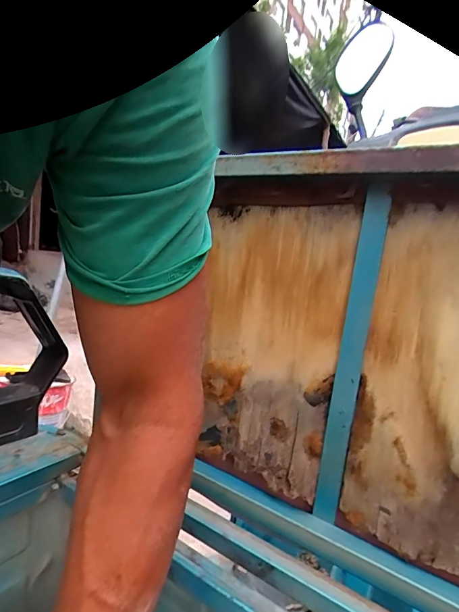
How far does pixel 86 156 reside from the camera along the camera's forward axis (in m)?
0.198

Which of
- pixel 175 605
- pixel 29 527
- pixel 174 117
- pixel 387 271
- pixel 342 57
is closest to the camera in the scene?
pixel 174 117

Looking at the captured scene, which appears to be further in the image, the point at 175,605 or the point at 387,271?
the point at 175,605

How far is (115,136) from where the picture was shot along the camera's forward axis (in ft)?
0.631

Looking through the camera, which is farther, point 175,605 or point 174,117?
point 175,605

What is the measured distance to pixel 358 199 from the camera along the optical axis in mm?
305

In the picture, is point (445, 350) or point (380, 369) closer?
point (445, 350)

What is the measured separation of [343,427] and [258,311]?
0.411ft

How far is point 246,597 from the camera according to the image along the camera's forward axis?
0.982 ft

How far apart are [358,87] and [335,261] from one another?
0.583m

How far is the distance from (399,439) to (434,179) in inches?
7.75

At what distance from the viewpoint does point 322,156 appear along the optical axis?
0.981ft

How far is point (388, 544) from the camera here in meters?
0.297

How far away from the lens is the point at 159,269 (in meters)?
0.230

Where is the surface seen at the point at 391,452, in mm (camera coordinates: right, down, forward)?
(128, 115, 301)

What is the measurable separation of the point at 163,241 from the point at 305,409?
201 millimetres

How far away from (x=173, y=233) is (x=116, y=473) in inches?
6.37

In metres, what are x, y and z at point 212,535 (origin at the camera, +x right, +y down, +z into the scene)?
(-0.015, 0.206, 0.342)

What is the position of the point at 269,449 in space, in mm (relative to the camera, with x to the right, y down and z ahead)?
(37, 133, 354)

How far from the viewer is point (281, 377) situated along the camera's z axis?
35.1 centimetres

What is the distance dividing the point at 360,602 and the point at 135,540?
0.176 m

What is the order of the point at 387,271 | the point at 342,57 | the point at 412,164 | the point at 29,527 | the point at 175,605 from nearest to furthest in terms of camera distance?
the point at 412,164 → the point at 387,271 → the point at 175,605 → the point at 29,527 → the point at 342,57

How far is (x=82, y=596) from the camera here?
0.238 meters
